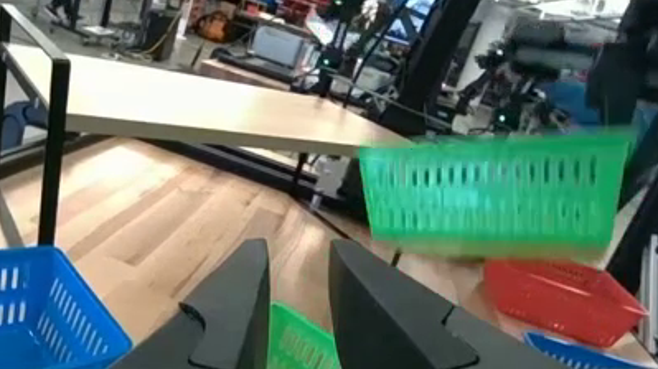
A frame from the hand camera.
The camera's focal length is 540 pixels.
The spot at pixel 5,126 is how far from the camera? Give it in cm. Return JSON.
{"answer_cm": 51.1}
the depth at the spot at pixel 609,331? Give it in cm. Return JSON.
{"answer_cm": 64.0}
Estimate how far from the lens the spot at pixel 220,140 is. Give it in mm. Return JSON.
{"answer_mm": 402}
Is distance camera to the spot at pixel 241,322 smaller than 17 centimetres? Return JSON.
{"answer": true}
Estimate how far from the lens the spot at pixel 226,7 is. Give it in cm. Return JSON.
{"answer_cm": 383.9}
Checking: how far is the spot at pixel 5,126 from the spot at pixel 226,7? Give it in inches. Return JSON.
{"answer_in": 140.9}
